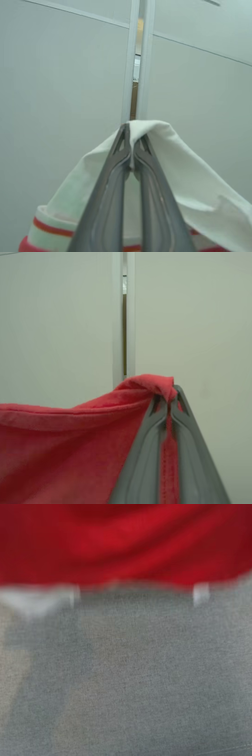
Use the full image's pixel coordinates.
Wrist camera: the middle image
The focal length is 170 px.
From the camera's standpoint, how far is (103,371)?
652 millimetres

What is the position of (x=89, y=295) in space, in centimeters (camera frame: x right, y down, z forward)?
(-13.0, -29.8, 65.5)

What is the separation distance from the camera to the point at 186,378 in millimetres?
564

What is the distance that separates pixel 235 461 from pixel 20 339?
91.0cm

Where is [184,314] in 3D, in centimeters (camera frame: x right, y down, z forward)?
(19.8, -21.7, 55.8)

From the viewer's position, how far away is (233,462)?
0.52 m

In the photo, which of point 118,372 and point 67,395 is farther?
point 67,395

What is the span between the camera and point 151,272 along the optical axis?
58.6 cm

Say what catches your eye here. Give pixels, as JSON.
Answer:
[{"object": "stitched red hem", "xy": [44, 411]}]

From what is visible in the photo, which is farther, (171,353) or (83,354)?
(83,354)

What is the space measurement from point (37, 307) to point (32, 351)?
16.6 cm

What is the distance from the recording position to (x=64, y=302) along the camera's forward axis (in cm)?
68.6

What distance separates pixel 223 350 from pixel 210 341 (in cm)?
5.2

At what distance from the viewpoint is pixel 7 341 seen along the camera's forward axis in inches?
30.17

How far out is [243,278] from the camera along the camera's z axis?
1.628 feet

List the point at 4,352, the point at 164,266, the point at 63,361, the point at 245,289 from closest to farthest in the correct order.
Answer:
1. the point at 245,289
2. the point at 164,266
3. the point at 63,361
4. the point at 4,352

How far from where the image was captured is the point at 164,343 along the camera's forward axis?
0.58 m

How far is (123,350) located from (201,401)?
327mm
